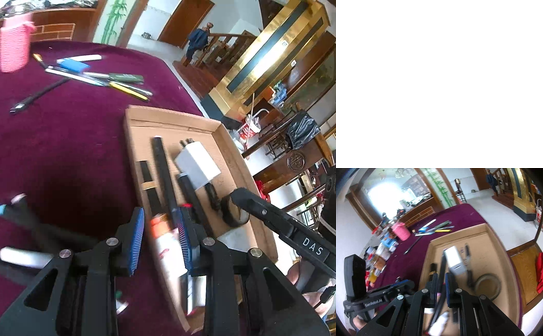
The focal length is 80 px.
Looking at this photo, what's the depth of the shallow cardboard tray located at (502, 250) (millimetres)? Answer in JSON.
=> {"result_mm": 128}
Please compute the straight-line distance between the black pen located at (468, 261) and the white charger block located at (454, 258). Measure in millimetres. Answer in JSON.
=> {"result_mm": 53}
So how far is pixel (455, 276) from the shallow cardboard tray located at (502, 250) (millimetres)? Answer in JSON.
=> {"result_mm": 128}
